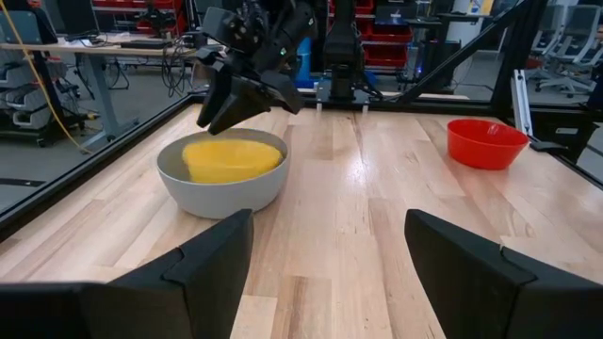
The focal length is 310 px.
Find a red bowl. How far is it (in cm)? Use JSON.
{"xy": [486, 147], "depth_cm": 45.5}
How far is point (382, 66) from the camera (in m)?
3.66
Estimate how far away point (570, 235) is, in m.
0.34
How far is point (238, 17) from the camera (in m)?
0.33
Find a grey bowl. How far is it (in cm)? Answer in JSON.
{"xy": [212, 201], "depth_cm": 32.2}
